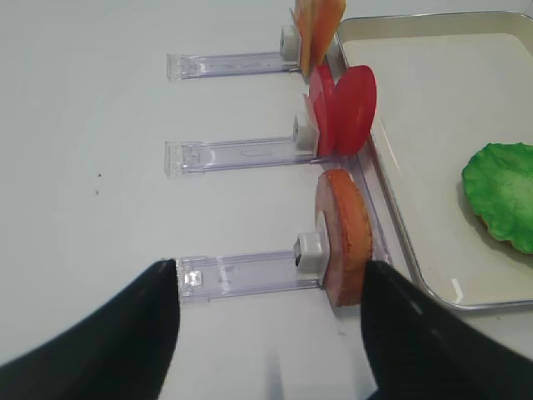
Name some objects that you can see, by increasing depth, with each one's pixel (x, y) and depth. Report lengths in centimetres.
1. brown toy patty: [342, 205], 25.8 cm
2. red toy tomato slice: [354, 107], 34.0 cm
3. red toy tomato slice: [321, 82], 35.4 cm
4. green toy lettuce: [498, 179], 36.7 cm
5. clear plastic rail: [181, 158], 40.1 cm
6. orange toy food slice: [327, 14], 40.8 cm
7. orange toy food slice: [302, 14], 42.8 cm
8. beige tray: [450, 86], 46.1 cm
9. clear plastic rail: [179, 67], 48.0 cm

